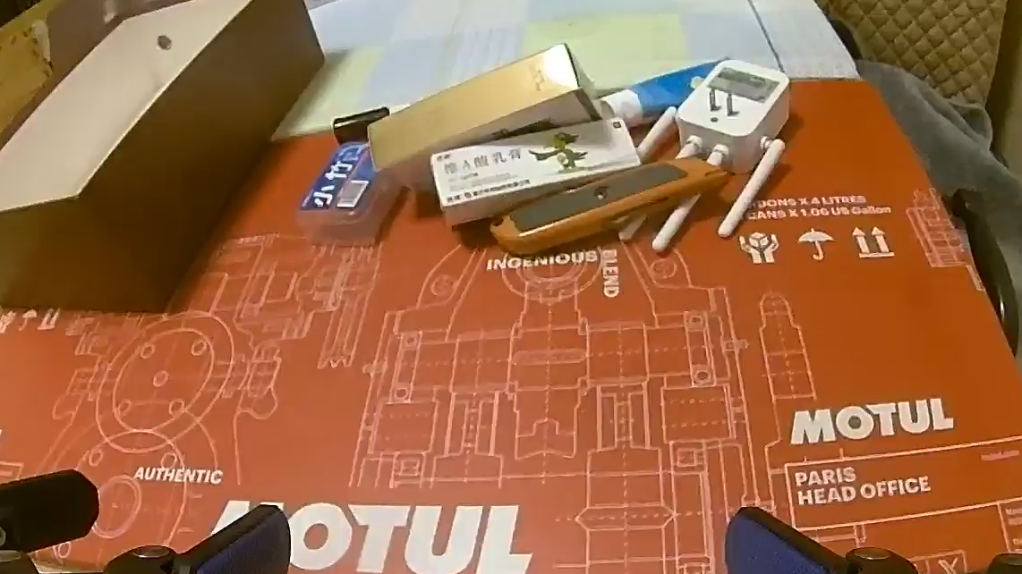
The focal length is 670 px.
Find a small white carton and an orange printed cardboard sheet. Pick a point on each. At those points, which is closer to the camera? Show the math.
Small white carton: pixel (487, 179), depth: about 39.8 cm
Orange printed cardboard sheet: pixel (472, 426), depth: about 34.4 cm
Comparison: 34.4 < 39.8
Answer: orange printed cardboard sheet
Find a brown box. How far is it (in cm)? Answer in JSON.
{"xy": [108, 187], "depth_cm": 38.0}
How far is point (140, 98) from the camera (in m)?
0.664
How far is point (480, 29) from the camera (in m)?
0.611
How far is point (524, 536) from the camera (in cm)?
30.3
